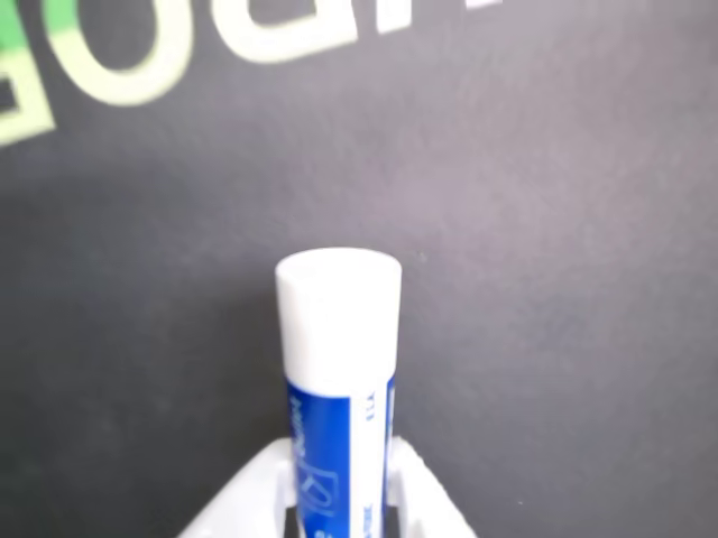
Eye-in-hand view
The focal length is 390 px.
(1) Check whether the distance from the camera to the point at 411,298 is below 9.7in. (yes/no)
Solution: Yes
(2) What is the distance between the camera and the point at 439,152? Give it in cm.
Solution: Roughly 10.3cm
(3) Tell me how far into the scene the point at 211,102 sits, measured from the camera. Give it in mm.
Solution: Roughly 103mm
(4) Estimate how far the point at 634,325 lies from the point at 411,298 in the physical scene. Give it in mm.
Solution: Roughly 64mm
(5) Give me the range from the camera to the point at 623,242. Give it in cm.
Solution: Roughly 10.6cm
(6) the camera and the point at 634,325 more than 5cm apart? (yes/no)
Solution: Yes
